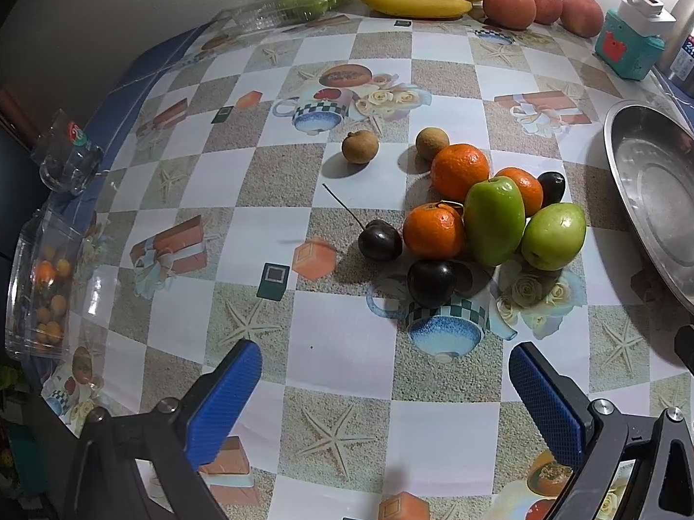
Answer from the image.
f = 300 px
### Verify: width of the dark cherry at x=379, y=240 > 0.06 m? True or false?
false

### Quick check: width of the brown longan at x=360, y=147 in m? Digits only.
0.026

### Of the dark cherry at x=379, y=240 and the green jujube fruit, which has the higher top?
green jujube fruit

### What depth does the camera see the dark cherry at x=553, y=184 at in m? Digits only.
0.181

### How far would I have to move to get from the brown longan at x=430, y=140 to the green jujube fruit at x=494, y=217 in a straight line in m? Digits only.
0.081

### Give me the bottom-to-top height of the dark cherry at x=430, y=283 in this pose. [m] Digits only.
0.022

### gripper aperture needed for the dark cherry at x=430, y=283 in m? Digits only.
0.027

